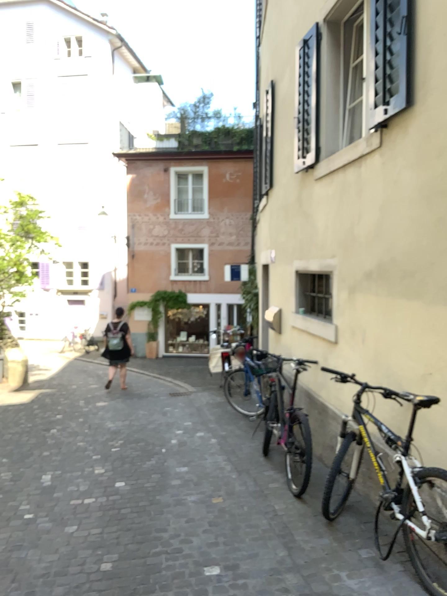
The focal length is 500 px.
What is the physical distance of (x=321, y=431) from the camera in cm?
473

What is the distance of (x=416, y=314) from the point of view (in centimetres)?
311

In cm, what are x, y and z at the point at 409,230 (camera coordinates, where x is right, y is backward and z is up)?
(117, -318, 42)

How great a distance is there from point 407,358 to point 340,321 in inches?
46.1

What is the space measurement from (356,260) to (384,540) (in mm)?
2003

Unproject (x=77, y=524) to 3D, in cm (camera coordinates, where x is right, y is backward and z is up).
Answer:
(-106, -360, -163)

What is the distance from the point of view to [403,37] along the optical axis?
3.32 meters

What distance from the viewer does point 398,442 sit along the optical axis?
293cm

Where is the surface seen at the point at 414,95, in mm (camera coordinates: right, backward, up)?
(1185, -3141, 1253)

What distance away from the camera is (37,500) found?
4066 mm

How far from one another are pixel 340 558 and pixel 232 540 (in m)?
0.69

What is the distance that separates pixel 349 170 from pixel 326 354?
1671mm

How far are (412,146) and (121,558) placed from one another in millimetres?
3133

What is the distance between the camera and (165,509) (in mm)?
3781

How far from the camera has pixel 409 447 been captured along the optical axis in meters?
3.06

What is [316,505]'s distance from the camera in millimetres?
3754

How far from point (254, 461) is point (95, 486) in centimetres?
149

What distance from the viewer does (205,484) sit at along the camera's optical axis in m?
4.28
